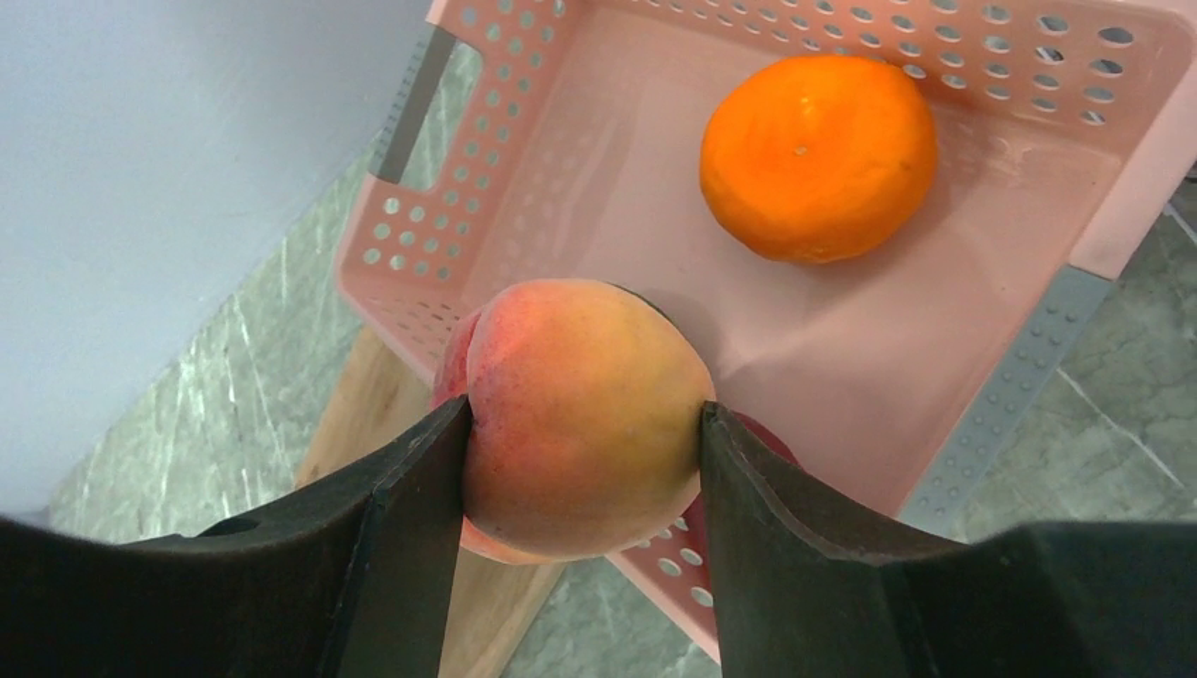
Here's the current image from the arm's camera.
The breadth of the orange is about 8.3 cm.
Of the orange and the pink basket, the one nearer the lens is the orange.
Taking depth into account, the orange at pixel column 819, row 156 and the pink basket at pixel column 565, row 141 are 17.5 cm apart.
